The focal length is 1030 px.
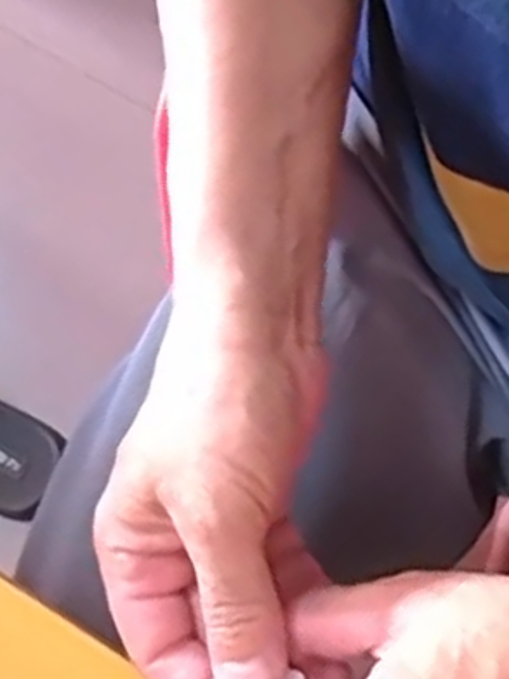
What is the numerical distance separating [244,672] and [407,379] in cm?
18.7

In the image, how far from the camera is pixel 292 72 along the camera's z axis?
1.169ft

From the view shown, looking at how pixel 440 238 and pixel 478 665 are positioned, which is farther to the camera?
pixel 440 238

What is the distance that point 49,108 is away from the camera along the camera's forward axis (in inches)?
40.38

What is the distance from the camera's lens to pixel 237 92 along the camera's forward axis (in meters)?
0.346

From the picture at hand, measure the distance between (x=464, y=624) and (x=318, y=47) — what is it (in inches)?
7.94

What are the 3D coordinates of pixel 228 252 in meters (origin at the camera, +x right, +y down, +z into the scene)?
(-0.008, -0.028, 0.333)

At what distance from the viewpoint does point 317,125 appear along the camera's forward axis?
1.186 feet

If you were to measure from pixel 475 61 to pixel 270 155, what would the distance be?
7.4 cm

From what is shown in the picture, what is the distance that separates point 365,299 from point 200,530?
0.583ft

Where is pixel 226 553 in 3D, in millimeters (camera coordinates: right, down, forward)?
(-8, 64, 310)

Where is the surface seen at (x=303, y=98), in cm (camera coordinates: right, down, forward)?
(1.7, -8.5, 35.8)

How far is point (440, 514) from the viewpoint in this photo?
1.611ft

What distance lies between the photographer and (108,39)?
1027 millimetres

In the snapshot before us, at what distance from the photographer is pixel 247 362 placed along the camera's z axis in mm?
321

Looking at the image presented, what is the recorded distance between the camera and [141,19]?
1.033m

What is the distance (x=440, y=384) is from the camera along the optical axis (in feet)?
1.541

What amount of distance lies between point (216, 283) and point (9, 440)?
0.557 metres

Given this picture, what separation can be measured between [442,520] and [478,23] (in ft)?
0.836
